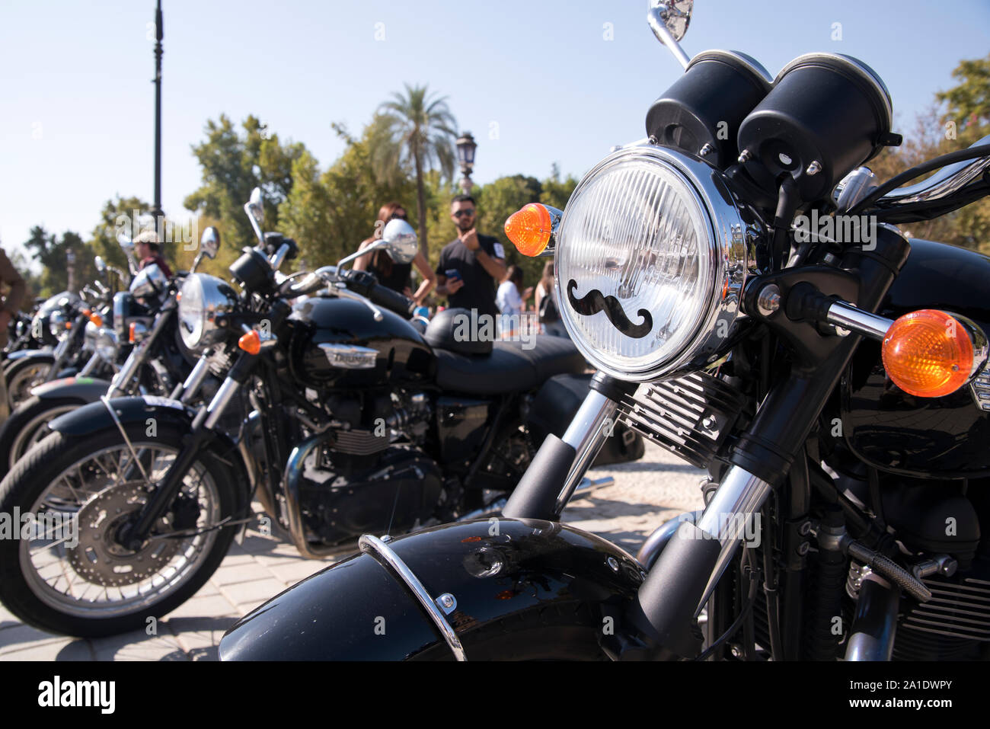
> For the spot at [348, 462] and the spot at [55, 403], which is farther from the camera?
spot at [55, 403]
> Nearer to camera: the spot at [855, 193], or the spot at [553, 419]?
spot at [855, 193]
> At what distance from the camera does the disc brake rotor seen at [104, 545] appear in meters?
2.37
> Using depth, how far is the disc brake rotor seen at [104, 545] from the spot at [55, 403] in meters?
1.16
